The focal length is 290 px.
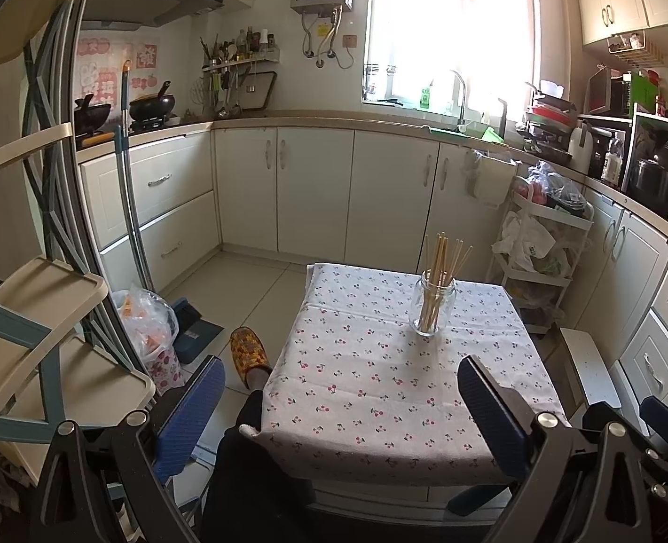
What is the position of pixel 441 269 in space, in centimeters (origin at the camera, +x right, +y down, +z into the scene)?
(20.7, -0.4, 53.4)

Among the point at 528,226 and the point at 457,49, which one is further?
the point at 457,49

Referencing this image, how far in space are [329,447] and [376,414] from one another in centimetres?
9.1

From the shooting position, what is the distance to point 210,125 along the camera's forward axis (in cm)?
126.5

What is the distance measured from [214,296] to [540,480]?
1418 millimetres

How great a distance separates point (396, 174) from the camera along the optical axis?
121.1cm

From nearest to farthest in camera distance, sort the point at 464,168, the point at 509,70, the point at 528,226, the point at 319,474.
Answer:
1. the point at 319,474
2. the point at 528,226
3. the point at 464,168
4. the point at 509,70

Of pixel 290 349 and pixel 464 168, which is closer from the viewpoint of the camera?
pixel 290 349

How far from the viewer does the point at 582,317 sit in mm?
892

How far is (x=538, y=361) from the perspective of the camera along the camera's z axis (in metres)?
0.47

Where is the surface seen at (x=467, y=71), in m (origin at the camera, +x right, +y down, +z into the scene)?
(0.817, -1.247, 1.337)

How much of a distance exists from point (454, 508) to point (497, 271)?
1.02 meters

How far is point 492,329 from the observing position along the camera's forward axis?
57.1cm

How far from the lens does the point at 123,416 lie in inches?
10.33

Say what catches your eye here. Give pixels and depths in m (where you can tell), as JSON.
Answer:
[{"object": "cherry-print cloth", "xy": [370, 394], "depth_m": 0.425}, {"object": "step ladder", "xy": [27, 300]}, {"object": "slipper", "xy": [248, 354], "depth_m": 0.917}, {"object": "clear glass jar", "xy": [432, 307]}, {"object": "plastic bag", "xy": [147, 319], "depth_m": 0.691}]

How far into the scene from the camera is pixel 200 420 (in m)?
0.09

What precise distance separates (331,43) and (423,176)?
3.553 feet

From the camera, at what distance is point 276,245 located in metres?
1.55
